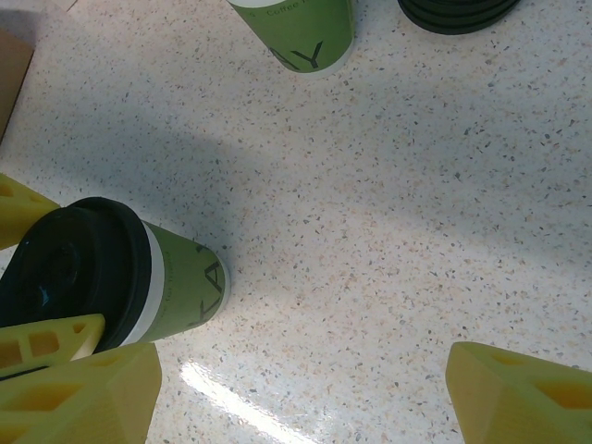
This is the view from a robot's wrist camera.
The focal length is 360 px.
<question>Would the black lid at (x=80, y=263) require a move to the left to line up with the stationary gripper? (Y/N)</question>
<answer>N</answer>
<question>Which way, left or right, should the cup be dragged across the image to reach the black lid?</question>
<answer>Left</answer>
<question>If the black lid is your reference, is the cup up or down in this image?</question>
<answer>Up</answer>
